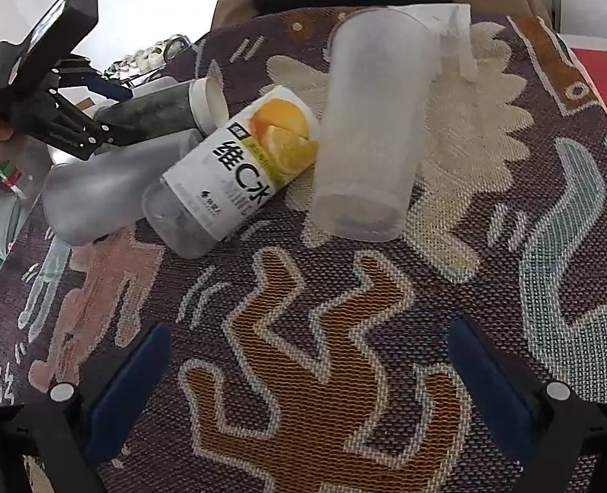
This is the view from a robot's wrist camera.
At what distance from the camera does the frosted tumbler at column 371, row 136 appear?
A) 19.1 cm B) 33.7 cm
Answer:
A
I need the depth offset of the surface at column 47, row 167 relative to the surface at column 465, row 430, please.
A) 770.5 cm B) 237.3 cm C) 427.6 cm
Answer:
B
Is the surface at column 214, row 106 at a shallower depth than the surface at column 255, row 300?
A) Yes B) No
Answer:
B
What's the range from the camera to the surface at column 261, row 440?
A) 8.6 cm B) 16.4 cm
Answer:
B
Using depth, how far is the surface at column 231, row 384 from the frosted tumbler at column 371, row 136?
A) 16.3 cm B) 25.7 cm C) 10.4 cm D) 40.3 cm
Answer:
A
Could you work out the distance between the surface at column 255, row 300 and the labelled bottle at column 234, row 176?
A) 27.4 cm B) 7.8 cm C) 14.6 cm D) 4.1 cm
Answer:
B
